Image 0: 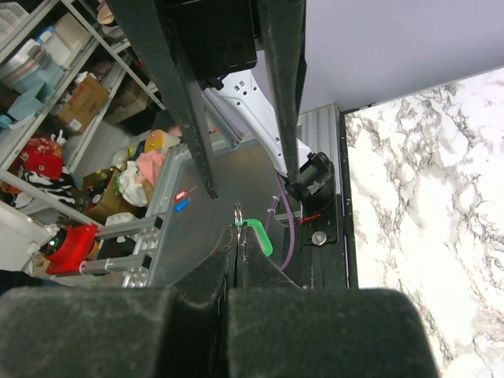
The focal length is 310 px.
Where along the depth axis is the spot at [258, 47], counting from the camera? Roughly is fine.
The spot at [258, 47] is at a depth of 18 centimetres.
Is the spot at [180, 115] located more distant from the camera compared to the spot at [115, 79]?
No
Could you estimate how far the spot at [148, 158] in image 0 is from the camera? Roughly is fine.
The estimated depth of the spot at [148, 158] in image 0 from the camera is 213 centimetres.
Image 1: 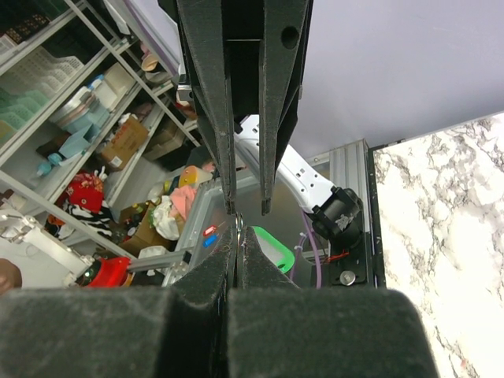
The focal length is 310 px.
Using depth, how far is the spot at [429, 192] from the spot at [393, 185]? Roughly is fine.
The distance separating the spot at [429, 192] and the spot at [393, 185] is roughly 7 centimetres.
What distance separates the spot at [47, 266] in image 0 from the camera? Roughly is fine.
The spot at [47, 266] in image 0 has a depth from the camera of 98 centimetres.
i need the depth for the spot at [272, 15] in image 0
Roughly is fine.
The depth of the spot at [272, 15] in image 0 is 12 centimetres.
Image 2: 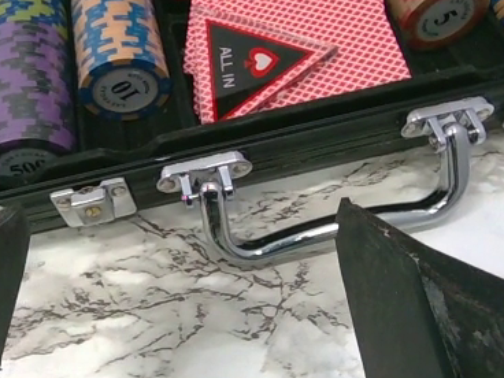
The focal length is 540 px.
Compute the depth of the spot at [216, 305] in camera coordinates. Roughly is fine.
In this image, the depth of the spot at [216, 305] is roughly 21 centimetres.
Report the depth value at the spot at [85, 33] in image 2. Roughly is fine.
The range from the camera to the spot at [85, 33] in image 2 is 22 centimetres.
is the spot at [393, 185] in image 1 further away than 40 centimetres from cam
Yes
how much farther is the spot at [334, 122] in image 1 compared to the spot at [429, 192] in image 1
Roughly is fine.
The offset in depth of the spot at [334, 122] in image 1 relative to the spot at [429, 192] in image 1 is 17 centimetres.
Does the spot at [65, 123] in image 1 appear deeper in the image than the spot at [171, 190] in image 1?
No
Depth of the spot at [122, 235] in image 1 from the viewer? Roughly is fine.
The picture puts the spot at [122, 235] in image 1 at a depth of 211 centimetres.
